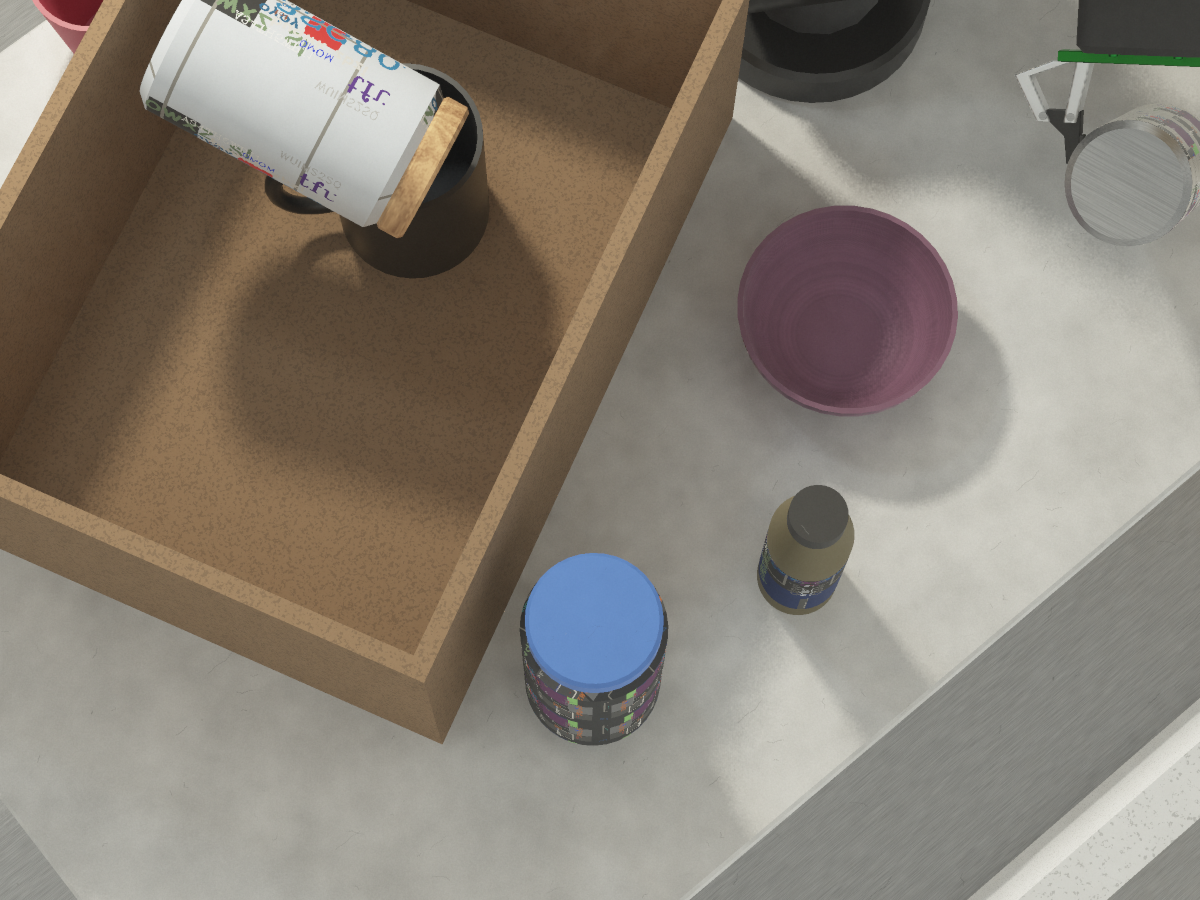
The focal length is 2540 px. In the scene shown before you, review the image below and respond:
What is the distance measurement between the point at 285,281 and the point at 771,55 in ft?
1.00

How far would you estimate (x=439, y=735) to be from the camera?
134.0 centimetres

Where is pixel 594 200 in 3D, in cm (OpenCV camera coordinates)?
(-0.3, -14.3, 145.3)

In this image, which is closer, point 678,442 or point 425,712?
point 425,712

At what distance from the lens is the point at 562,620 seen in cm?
123.2

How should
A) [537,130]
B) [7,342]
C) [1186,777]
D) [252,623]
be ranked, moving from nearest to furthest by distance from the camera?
[1186,777] < [252,623] < [7,342] < [537,130]

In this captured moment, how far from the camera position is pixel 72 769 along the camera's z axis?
4.466 ft

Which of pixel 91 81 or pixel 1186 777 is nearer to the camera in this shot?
pixel 1186 777

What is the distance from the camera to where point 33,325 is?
1.37 metres

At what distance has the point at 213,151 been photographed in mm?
1460

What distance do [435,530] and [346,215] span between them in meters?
0.20

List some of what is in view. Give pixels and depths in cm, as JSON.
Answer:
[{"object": "jar", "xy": [304, 106], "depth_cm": 125.9}]

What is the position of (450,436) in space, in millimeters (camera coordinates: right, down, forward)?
(-83, -8, 1412)

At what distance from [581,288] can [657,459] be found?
0.11 meters

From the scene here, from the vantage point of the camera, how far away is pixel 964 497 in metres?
1.41

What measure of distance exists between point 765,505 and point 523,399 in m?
0.15

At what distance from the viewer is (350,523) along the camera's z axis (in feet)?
4.59

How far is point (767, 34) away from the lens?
1.45 m
